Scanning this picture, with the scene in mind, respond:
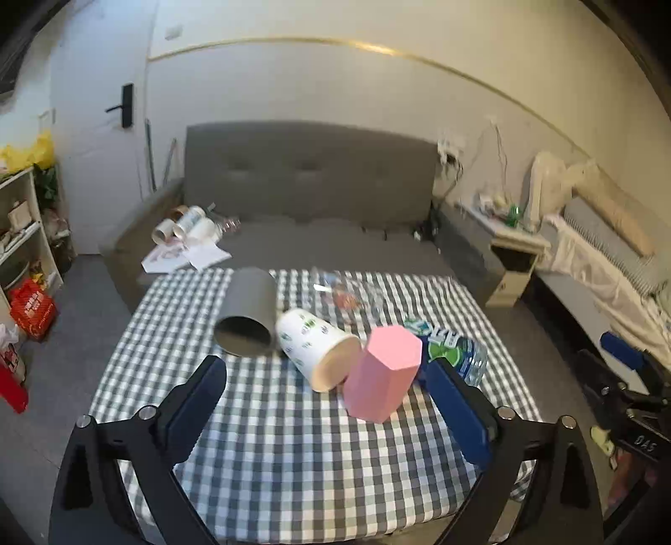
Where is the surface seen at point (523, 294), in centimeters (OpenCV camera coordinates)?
(132.2, 5.0, 136.6)

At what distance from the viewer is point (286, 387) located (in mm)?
274

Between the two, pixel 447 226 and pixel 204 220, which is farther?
pixel 447 226

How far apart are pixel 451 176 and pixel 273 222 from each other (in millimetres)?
939

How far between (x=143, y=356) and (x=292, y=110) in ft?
3.72

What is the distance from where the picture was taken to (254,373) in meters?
0.28

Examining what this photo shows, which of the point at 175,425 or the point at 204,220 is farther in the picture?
the point at 204,220

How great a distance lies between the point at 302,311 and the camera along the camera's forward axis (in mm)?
300

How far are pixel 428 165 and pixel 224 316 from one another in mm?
1148

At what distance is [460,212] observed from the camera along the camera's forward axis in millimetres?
1228

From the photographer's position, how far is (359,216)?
3.690 feet

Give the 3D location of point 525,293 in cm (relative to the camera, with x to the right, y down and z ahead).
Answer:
(133.7, 4.1, 135.9)

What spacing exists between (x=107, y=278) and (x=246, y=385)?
148.3cm

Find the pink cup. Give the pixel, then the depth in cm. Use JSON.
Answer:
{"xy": [383, 373], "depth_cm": 20.1}

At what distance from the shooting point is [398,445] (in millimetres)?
225

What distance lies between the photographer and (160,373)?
0.26m

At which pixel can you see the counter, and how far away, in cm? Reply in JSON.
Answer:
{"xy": [293, 461], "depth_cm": 20.5}

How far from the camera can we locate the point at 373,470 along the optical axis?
7.98 inches

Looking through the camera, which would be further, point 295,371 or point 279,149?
point 279,149
